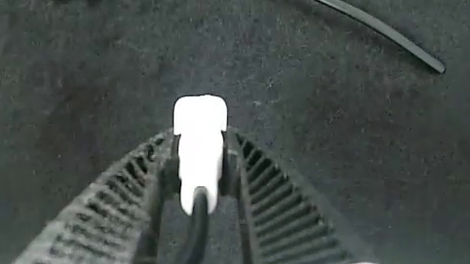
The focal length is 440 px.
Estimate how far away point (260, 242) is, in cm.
8.9
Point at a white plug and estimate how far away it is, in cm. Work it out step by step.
Position in the image: (200, 152)
Edge pixels: (178, 155), (224, 153)
Span in the image = sqrt((224 - 178)^2 + (155 - 153)^2) = 46 px
True span: about 1.3 cm
Distance = focal length * true span / span in the image = 440 * 1.3 / 46 = 12.4 cm
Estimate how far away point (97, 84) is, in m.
0.198
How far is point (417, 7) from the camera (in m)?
0.192
